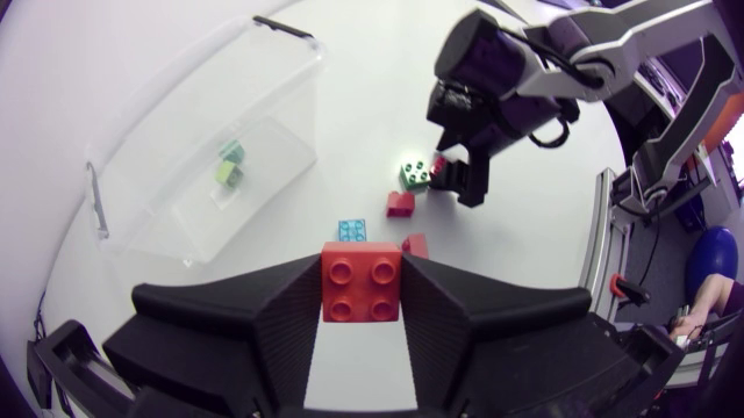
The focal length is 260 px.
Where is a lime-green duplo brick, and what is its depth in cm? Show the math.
Pixel: (414, 170)
Edges: (400, 178), (428, 171)
Size in pixels = √((428 − 400)² + (178 − 171)²) = 29 px
Actual size ≈ 3.9 cm
Distance from the camera = focal length × actual size ÷ size in pixels = 260 × 3.9 ÷ 29 = 35.0 cm
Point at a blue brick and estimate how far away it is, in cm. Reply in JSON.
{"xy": [352, 231], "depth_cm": 30.6}
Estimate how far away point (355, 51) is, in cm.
48.9
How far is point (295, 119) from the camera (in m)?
0.26
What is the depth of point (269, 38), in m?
0.26
